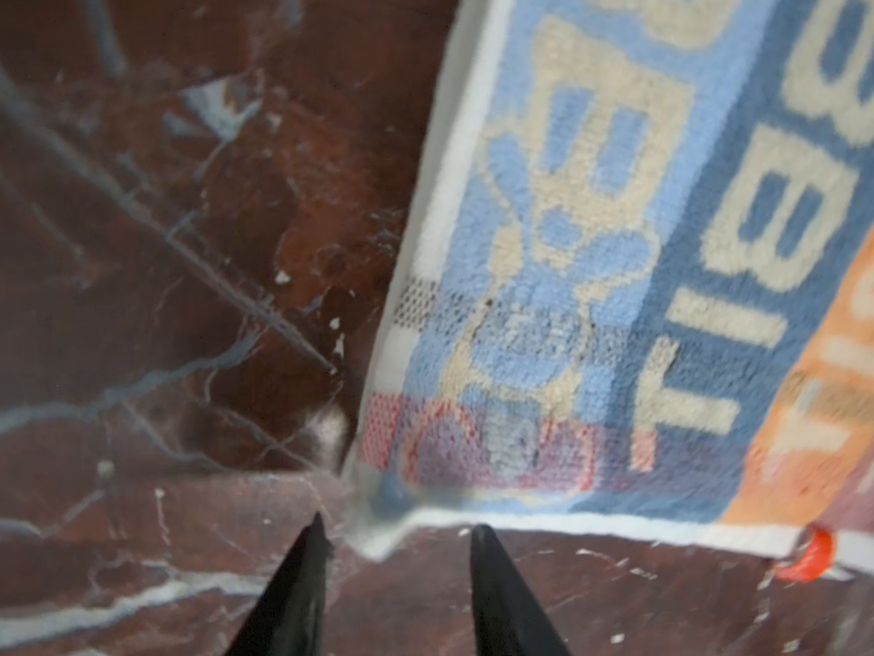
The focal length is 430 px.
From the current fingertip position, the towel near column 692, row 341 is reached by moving 3.1 in to the right, 1.2 in up and 1.3 in forward.
